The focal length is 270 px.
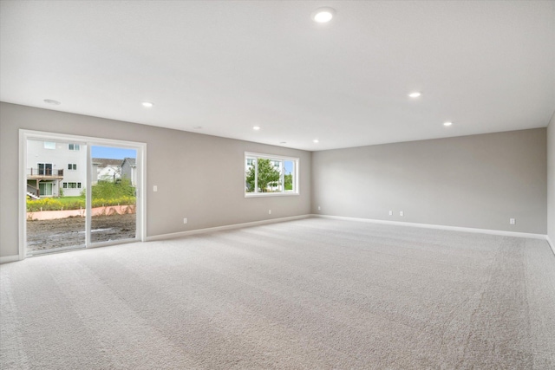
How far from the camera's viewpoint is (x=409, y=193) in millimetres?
7594

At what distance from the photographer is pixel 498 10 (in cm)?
193

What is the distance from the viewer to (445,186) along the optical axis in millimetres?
7008

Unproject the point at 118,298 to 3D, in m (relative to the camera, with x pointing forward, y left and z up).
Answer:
(2.84, 1.68, -1.20)

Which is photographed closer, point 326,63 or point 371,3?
point 371,3

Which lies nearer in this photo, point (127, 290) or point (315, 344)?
point (315, 344)

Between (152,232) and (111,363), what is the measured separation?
13.5ft

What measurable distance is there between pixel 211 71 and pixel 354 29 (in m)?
1.60

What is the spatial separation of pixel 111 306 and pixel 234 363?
159 centimetres

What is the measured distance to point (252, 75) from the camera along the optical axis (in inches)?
123

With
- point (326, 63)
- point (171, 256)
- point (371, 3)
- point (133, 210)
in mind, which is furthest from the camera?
point (133, 210)

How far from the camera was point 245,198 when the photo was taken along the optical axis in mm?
7590

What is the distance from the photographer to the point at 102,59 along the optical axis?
2.72m

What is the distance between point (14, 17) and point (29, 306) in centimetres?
258

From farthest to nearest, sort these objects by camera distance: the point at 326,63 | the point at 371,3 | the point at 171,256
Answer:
the point at 171,256 → the point at 326,63 → the point at 371,3

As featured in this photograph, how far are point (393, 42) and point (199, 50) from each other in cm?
177

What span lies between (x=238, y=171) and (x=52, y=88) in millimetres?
4390

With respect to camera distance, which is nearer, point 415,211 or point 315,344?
point 315,344

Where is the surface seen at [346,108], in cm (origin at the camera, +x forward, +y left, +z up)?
(445, -114, 126)

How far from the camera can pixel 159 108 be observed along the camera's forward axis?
446cm

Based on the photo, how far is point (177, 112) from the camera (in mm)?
4668

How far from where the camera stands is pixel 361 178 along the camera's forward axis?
8555 millimetres

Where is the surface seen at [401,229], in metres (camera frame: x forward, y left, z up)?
(7.04, -3.23, -1.16)
